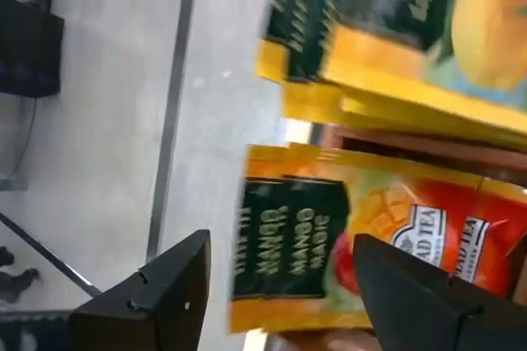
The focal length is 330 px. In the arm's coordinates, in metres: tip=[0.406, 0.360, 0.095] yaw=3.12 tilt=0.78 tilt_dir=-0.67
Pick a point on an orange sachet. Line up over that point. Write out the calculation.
Orange sachet: at (387, 232)
Where the gripper would land: (290, 246)
Gap right in the picture ≈ 0.024 m
Gap up in the picture ≈ 0.005 m
Picture right, in the arm's axes = (cos(yaw), sin(yaw)) = (cos(3.12), sin(3.12)) = (-1.000, 0.022)
Picture up, in the arm's axes = (-sin(yaw), cos(yaw)) = (-0.022, -1.000)
Move = gap right × picture right + gap up × picture up = 0.024 × (-1.000, 0.022) + 0.005 × (-0.022, -1.000) = (-0.024, -0.004) m
Goal = tip + move = (0.406, 0.360) + (-0.024, -0.004) = (0.382, 0.356) m
Distance to move = √((-0.024)² + (-0.004)²) = 0.024 m
Lined up before the move (within 0.02 m)? 0.024 ≥ 0.02, so no
